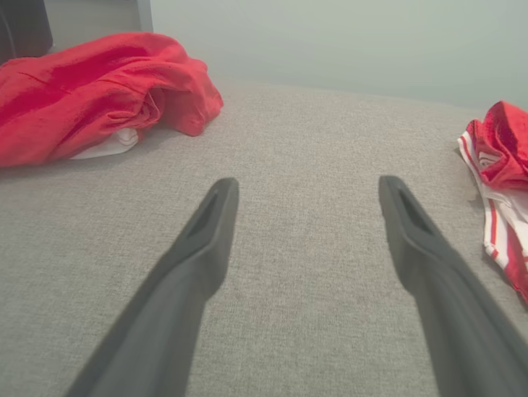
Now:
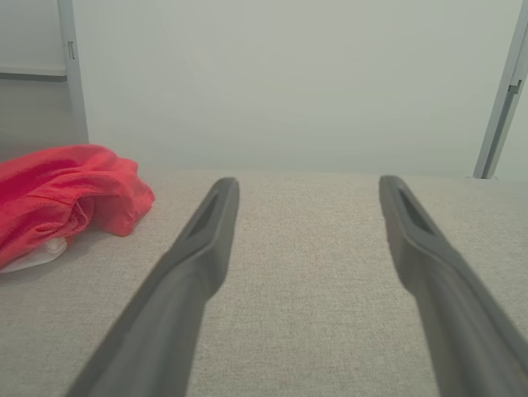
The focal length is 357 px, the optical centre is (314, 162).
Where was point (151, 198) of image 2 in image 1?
[220, 103]
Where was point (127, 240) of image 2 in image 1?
[197, 140]
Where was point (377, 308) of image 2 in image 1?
[464, 238]
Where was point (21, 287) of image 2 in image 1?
[94, 174]
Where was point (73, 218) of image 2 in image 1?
[145, 110]
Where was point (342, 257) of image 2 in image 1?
[424, 181]
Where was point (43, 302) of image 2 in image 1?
[115, 190]
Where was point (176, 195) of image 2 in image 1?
[244, 103]
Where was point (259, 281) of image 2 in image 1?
[333, 194]
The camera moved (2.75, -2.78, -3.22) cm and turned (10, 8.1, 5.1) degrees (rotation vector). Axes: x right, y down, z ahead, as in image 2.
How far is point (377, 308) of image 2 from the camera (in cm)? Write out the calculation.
Match in image 1: (464, 238)
Lens distortion: small
With the camera's turn undone = (464, 238) rotated by (-10, -8.1, -5.1) degrees = (422, 289)
Disparity in x = 422 - 377 = 45 px
Pixels from centre = 422 - 314 = 108 px
Depth = (focal length * move right - pixels from centre * move ahead) / disparity = (357 * 2.75 - 108 * (-3.22)) / 45 = (981.75 - (-347.76)) / 45 = 1329.51 / 45 = 29.5 cm
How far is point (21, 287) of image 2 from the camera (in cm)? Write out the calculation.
Match in image 1: (94, 174)
Lens distortion: too large to triangulate
Depth by eye ~ 27.6 cm
